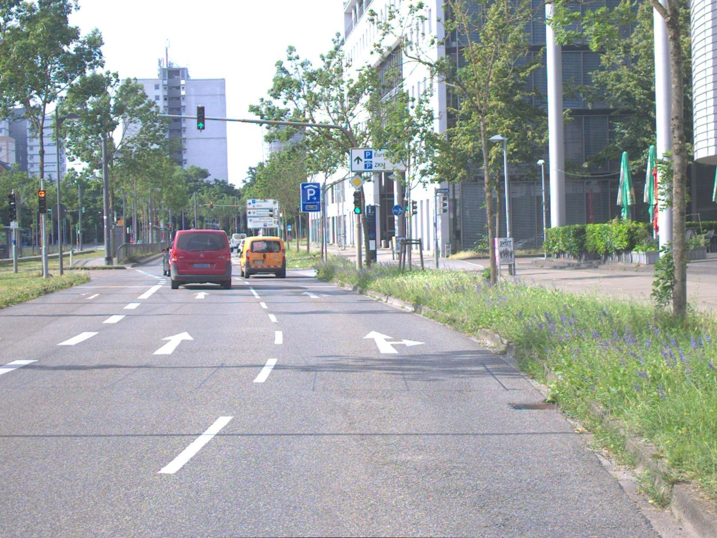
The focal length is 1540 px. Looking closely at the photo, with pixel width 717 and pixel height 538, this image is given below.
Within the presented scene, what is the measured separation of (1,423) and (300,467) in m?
3.20

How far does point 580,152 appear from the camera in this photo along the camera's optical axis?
7824 cm

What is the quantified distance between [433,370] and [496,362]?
4.95ft

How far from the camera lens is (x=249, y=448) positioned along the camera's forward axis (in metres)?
10.7

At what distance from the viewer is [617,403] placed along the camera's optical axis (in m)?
11.9

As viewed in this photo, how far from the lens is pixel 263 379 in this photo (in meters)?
15.8

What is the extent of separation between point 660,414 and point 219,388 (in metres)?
5.47

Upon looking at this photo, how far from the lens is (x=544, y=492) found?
8.82m

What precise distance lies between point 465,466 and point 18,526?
10.3ft

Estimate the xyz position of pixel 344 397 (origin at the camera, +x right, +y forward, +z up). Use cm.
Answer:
(-12, 1393, -116)

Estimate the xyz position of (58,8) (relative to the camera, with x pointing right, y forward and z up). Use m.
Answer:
(-8.47, 43.29, 7.30)

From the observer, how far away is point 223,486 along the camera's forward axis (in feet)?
30.0

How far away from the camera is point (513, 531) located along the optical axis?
25.4 feet

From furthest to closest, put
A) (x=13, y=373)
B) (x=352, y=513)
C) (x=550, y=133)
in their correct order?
1. (x=550, y=133)
2. (x=13, y=373)
3. (x=352, y=513)

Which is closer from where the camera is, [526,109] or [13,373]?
[13,373]

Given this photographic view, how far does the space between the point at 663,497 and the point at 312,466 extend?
2.33 metres

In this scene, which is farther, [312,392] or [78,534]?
[312,392]

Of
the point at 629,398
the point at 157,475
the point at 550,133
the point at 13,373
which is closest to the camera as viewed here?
the point at 157,475

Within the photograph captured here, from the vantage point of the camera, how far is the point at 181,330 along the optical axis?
23351 mm

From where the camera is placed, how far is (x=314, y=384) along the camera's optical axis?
15.1 metres

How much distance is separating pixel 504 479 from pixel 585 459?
0.82m

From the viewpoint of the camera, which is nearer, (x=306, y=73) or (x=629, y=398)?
(x=629, y=398)

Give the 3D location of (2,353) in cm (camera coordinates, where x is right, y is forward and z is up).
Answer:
(-437, 1883, -103)
